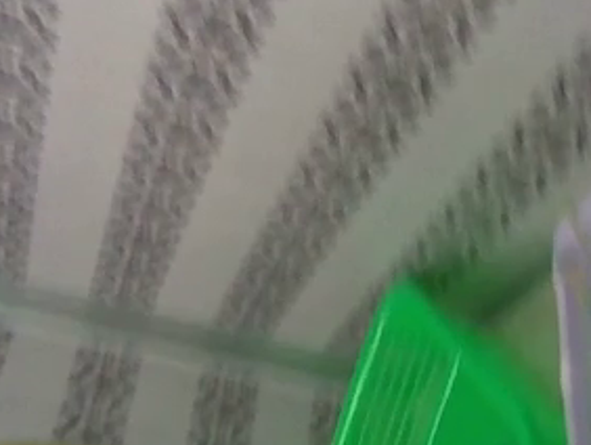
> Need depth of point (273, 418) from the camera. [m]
0.946 m
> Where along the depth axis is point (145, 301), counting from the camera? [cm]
91.4 cm
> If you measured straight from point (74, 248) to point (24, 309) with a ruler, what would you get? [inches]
4.8 in
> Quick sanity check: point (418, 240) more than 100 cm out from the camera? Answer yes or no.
No
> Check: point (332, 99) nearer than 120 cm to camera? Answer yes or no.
Yes
